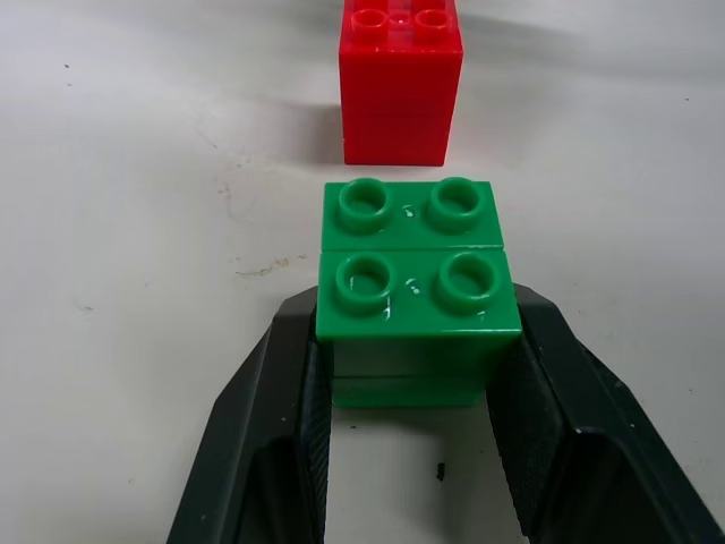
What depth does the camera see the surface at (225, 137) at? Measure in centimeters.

14.5 centimeters.

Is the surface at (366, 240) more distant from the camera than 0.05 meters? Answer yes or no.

Yes.

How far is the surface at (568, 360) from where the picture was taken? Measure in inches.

2.6 inches.

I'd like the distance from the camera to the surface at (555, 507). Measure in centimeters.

6.6 centimeters.

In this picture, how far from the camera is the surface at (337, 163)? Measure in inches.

5.5 inches.

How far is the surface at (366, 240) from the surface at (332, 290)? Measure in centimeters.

1.3 centimeters.

